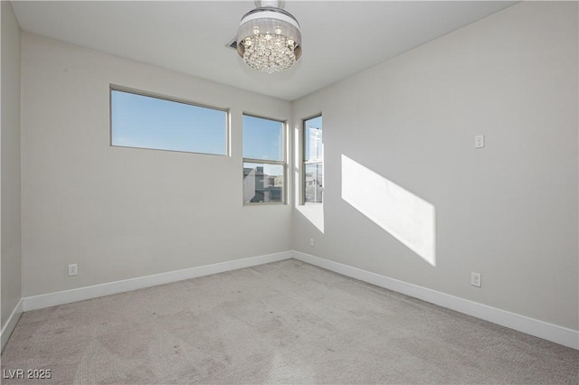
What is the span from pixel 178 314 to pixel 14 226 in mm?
1630

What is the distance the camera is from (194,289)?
131 inches

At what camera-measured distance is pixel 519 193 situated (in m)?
2.30

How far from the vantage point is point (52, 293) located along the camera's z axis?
2.85 meters

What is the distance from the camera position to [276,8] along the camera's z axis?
6.39 ft

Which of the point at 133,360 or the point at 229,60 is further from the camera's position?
the point at 229,60

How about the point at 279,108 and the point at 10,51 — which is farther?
the point at 279,108

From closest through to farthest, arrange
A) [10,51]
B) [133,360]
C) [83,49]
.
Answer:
[133,360], [10,51], [83,49]

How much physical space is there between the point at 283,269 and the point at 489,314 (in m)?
2.49

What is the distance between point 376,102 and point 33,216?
391 cm

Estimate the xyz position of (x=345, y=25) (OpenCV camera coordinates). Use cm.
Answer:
(52, -157, 262)

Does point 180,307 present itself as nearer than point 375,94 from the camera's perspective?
Yes

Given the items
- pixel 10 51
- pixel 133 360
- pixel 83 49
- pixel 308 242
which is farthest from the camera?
pixel 308 242

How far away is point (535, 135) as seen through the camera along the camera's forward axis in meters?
2.22

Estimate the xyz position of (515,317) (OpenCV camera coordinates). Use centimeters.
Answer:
(188, 105, 233)

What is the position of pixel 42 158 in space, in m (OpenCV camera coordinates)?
(-2.48, -0.34, 2.80)

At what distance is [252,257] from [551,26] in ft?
13.4

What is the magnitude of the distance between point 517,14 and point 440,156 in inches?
50.2

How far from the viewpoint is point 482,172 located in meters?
2.51

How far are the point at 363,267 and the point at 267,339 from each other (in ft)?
5.97

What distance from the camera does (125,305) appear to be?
2.87m

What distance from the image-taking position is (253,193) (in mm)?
4473

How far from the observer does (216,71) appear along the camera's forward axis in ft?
11.9
